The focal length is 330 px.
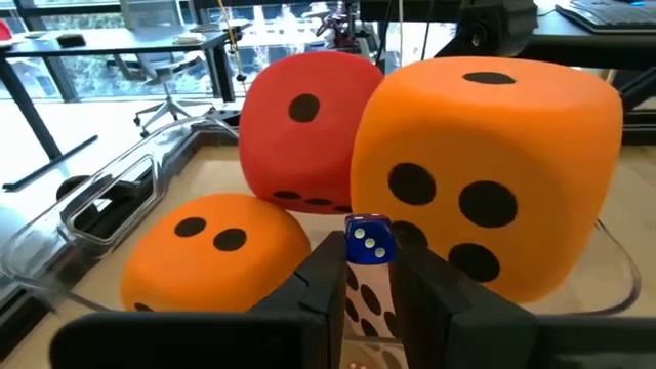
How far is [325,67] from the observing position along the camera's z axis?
0.184 m

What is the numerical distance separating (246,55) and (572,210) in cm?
326.5

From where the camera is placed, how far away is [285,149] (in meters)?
0.178

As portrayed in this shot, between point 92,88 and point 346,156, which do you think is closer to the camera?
point 346,156

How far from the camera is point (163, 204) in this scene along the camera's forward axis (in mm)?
348

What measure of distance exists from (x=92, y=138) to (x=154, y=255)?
3.176 metres

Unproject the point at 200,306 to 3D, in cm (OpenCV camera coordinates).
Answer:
(-5.9, 5.4, 15.0)

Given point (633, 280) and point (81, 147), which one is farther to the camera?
point (81, 147)

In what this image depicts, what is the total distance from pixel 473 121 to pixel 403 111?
2.3 cm

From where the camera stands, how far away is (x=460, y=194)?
11.0cm

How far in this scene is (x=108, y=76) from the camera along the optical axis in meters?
3.108

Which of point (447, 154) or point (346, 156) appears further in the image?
point (346, 156)

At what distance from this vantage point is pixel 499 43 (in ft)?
1.188

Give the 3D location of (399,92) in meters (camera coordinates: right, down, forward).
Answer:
(0.024, -0.034, 0.117)

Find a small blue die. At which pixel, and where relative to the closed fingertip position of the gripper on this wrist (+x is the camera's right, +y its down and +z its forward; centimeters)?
[368,241], offset (0.1, -0.3, -0.7)

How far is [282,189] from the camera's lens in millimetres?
186

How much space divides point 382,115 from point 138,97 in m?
3.768

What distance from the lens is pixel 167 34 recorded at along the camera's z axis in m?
1.904
